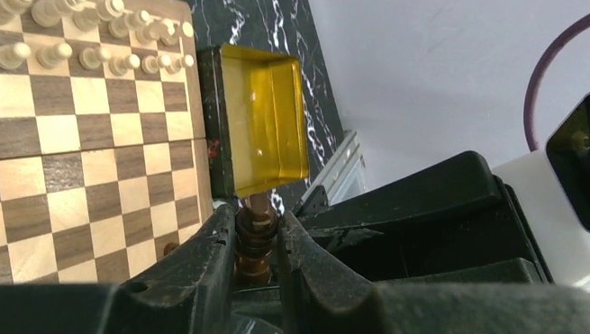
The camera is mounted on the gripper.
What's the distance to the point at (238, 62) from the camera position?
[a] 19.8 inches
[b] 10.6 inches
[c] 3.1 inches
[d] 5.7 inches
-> a
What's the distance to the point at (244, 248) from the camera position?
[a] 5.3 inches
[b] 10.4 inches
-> a
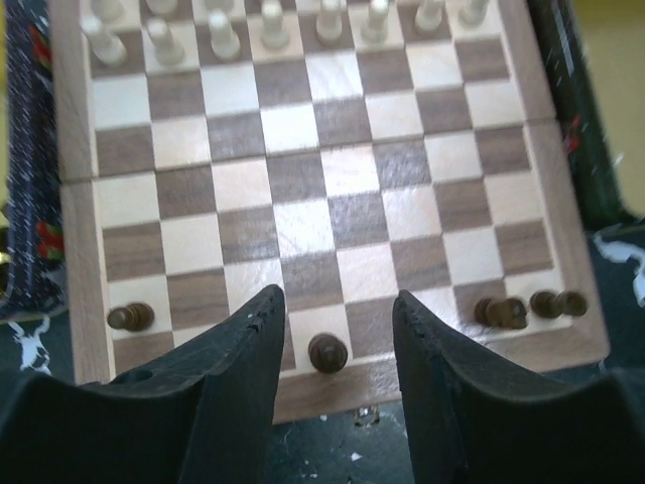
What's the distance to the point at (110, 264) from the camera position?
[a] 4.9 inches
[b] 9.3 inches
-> b
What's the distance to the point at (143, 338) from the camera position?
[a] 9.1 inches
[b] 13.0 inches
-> a
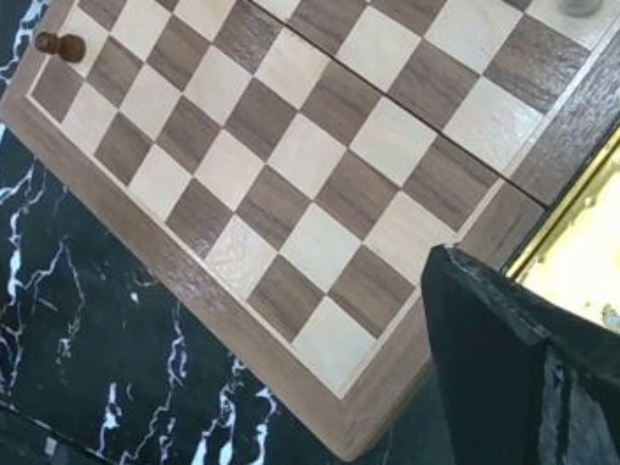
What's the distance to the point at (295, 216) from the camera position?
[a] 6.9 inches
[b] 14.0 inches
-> b
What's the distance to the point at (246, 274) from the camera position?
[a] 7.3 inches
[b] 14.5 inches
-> b
